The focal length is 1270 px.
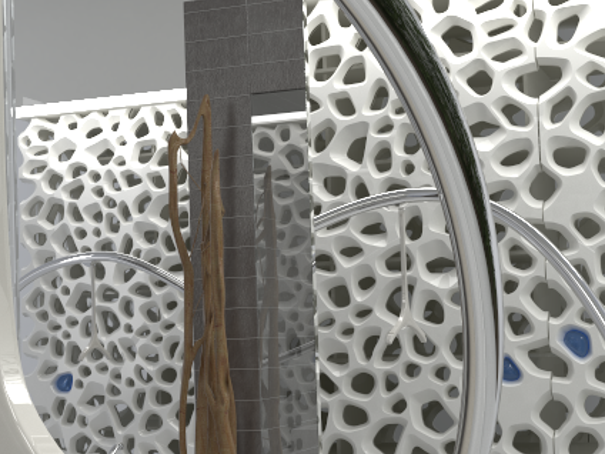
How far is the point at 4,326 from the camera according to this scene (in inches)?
33.2

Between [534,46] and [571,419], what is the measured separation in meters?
1.69

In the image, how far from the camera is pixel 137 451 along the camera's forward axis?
3.85 meters

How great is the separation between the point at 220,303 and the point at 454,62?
2.54m

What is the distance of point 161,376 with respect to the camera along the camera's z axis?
383 cm

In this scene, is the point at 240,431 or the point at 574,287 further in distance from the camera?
the point at 574,287

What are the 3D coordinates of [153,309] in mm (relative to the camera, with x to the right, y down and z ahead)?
(-457, 251, 3860)

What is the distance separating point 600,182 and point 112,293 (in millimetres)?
2617

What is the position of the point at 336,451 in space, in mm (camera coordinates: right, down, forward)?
(172, 1157, 6489)

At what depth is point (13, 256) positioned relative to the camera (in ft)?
7.00

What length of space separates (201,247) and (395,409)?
348 centimetres

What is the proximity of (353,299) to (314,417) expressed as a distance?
236cm

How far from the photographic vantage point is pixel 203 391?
378 centimetres

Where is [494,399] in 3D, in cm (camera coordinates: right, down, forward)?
(29, 26, 193)

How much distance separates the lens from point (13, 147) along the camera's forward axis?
216cm

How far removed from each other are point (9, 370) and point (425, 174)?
5.15m

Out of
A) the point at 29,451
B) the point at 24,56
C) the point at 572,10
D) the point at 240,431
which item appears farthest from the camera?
the point at 572,10

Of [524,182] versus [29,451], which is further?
[524,182]

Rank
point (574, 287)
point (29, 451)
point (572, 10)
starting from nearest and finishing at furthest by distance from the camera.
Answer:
point (29, 451) < point (574, 287) < point (572, 10)

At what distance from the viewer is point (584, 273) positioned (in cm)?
676

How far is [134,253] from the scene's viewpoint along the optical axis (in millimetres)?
3895

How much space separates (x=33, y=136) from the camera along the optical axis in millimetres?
4047
